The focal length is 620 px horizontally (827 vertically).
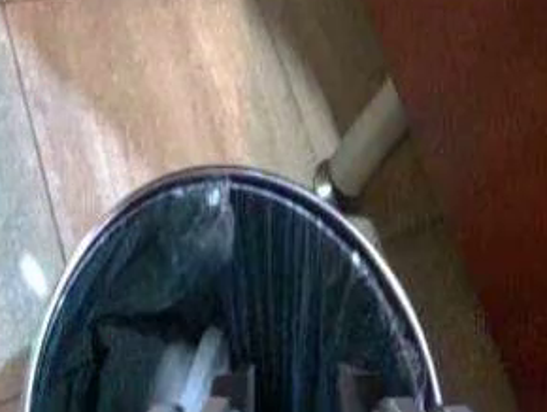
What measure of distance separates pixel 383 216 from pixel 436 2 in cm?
29.6

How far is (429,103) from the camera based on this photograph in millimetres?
519

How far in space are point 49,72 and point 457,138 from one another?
16.77 inches

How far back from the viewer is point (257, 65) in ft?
2.518

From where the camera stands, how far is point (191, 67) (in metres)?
0.730

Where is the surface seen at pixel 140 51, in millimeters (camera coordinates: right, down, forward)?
(-154, -134, 711)

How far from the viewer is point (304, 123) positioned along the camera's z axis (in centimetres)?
76.3

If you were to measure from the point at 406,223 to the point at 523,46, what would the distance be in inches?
13.62

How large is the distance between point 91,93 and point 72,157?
64mm

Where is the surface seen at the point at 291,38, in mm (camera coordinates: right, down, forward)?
(22, -163, 801)

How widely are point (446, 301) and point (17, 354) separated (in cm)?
48.0

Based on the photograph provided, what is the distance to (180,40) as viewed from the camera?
73.6 centimetres

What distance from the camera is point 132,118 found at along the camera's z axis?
0.678 meters

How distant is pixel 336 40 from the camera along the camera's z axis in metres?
0.828

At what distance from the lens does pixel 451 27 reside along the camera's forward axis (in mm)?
485

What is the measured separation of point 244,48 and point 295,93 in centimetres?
7.6

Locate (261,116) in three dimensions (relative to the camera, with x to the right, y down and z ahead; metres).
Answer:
(-0.016, -0.081, 0.744)

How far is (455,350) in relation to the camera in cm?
73.2
